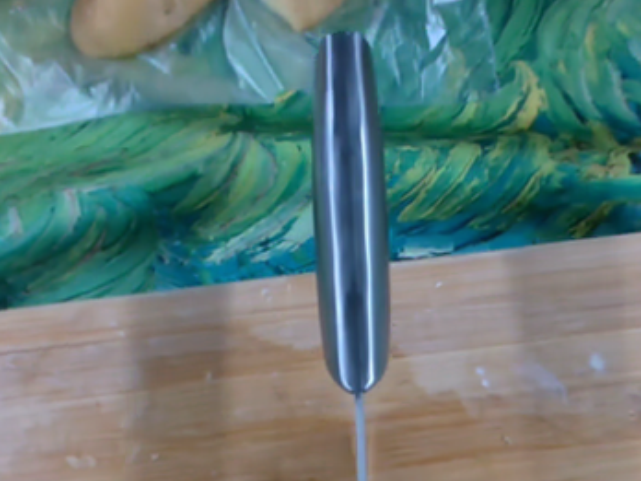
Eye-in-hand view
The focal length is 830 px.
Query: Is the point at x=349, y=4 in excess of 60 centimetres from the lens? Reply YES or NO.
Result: NO
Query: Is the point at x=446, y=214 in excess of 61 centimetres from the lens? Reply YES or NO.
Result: NO
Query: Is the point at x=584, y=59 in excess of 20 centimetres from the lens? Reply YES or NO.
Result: YES
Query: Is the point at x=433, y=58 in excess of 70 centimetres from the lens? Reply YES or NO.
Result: NO
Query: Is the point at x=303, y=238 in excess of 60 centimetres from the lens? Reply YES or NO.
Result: NO
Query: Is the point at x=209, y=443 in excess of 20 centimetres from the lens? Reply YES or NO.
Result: YES
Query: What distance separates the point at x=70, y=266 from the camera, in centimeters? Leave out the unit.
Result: 34.2
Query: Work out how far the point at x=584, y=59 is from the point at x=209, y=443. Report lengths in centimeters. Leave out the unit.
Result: 22.3
